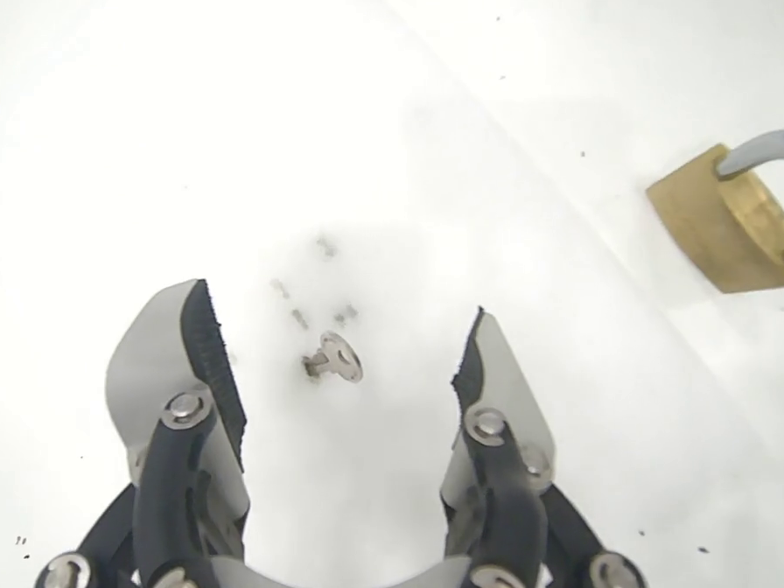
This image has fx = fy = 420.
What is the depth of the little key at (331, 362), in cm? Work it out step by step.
True size: about 1.9 cm
Edge pixels: (317, 350), (356, 383)
Size in pixels = sqrt((356 - 317)^2 + (383 - 350)^2) = 51 px
Distance = focal length * true size / size in pixels = 420 * 1.9 / 51 = 15.6 cm
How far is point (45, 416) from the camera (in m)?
0.188
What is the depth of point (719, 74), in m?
0.142
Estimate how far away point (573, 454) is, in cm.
14.7
